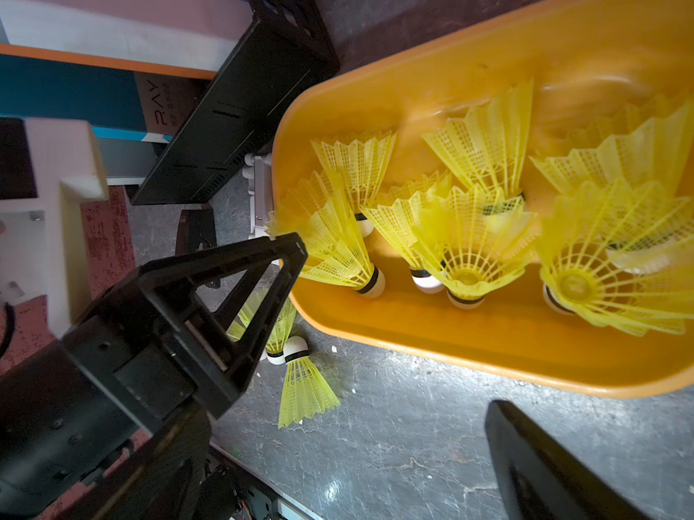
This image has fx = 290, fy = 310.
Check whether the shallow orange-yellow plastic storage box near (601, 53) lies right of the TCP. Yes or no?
yes

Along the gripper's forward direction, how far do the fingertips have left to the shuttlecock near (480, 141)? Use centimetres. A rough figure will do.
10 cm

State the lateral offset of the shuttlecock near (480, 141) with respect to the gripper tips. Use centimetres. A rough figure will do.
7 cm right

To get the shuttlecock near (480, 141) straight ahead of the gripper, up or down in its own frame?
up

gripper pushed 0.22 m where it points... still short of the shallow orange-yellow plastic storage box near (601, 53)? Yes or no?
no

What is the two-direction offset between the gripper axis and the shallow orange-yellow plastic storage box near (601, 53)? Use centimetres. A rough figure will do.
12 cm right, then 11 cm up

